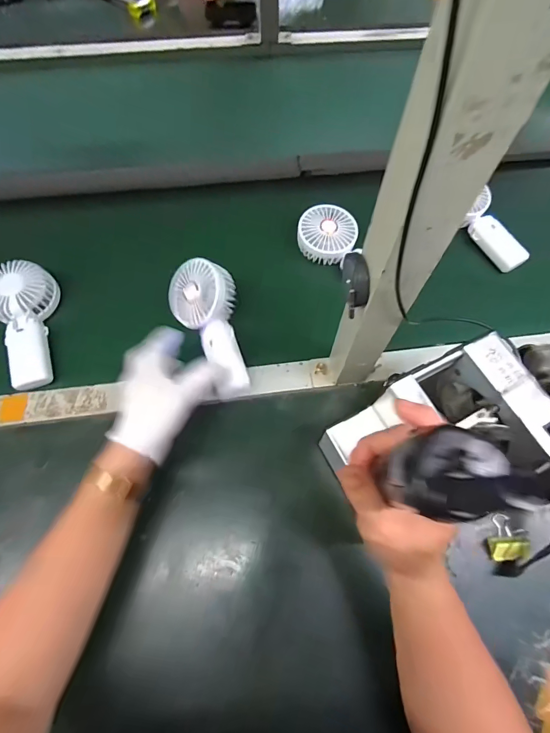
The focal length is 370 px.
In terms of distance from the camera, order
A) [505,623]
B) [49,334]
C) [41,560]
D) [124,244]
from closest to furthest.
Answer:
1. [41,560]
2. [505,623]
3. [49,334]
4. [124,244]

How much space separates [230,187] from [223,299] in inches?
12.95

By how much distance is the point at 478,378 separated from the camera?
343 mm

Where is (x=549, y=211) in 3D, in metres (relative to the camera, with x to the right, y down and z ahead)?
(0.543, -0.308, 0.709)

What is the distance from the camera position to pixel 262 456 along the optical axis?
45.8 centimetres

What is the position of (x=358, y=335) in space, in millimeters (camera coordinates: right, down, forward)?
(106, -40, 462)

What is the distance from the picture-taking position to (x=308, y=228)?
0.538m

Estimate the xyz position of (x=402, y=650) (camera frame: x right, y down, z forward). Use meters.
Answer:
(0.104, 0.231, 0.302)

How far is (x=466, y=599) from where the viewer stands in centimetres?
39.3

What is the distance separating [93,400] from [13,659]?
259 millimetres

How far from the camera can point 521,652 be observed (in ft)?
1.213

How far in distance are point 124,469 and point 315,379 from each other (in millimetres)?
246

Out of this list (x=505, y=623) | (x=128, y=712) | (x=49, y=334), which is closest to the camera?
(x=128, y=712)

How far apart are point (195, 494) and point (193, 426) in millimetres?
76

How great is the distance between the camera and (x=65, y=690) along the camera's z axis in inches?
12.75

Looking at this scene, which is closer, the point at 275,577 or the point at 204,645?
the point at 204,645

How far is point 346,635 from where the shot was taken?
417mm

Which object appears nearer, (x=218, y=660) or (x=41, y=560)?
(x=41, y=560)

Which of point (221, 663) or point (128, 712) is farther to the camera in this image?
point (221, 663)

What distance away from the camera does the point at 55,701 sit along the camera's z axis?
29.9 cm

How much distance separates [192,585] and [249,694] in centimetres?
12.2

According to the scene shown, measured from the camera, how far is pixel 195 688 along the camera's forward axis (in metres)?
0.373

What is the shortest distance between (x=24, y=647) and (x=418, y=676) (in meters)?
0.304
